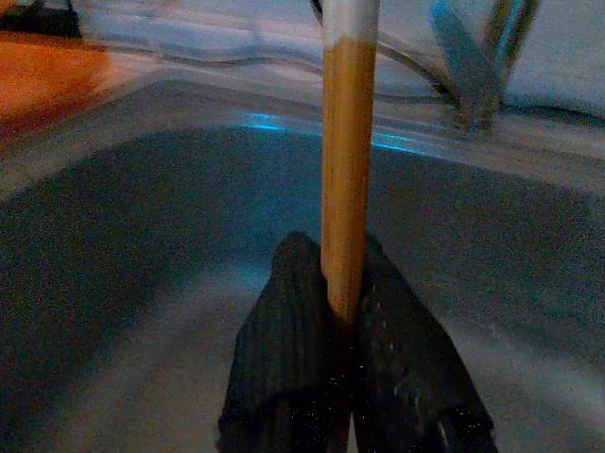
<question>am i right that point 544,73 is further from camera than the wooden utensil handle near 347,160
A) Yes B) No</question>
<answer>A</answer>
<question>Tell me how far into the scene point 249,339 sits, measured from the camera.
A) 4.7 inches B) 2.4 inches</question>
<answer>B</answer>
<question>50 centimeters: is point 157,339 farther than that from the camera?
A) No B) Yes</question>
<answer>A</answer>
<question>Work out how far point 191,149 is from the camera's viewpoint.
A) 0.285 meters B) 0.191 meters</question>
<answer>A</answer>
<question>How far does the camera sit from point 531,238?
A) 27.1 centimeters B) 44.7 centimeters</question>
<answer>A</answer>
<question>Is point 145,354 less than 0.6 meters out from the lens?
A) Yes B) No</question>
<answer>A</answer>
